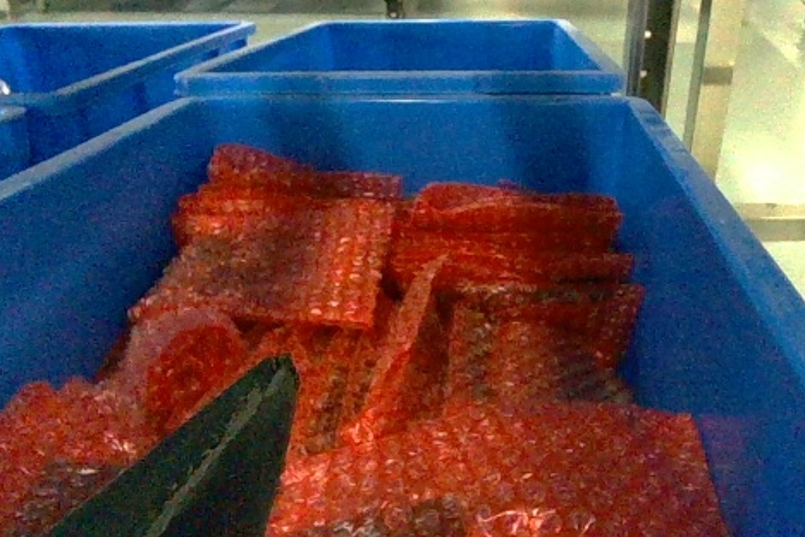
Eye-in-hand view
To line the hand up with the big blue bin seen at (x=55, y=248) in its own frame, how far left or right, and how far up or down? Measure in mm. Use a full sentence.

The alignment correction needed for the big blue bin seen at (x=55, y=248) in the gripper's frame is 241 mm left and 117 mm down.

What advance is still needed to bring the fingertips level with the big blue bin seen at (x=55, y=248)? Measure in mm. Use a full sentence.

The approach depth from the fingertips to the big blue bin seen at (x=55, y=248) is about 215 mm.

